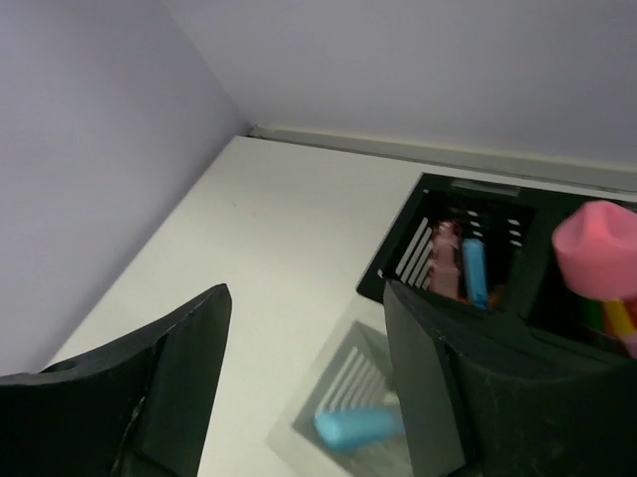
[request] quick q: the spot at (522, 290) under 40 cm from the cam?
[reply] Yes.
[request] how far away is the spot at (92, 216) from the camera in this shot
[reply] 0.596 m.
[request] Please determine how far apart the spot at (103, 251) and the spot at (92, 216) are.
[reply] It's about 0.061 m.
